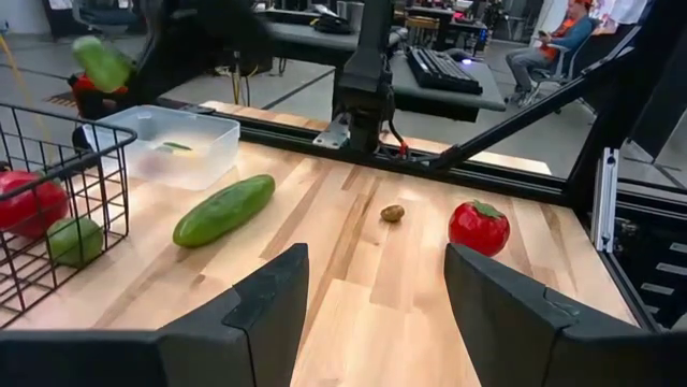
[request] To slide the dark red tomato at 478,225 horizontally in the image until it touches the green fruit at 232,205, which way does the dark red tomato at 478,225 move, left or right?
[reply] left
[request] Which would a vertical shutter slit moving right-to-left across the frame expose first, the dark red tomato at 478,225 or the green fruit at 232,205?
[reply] the dark red tomato
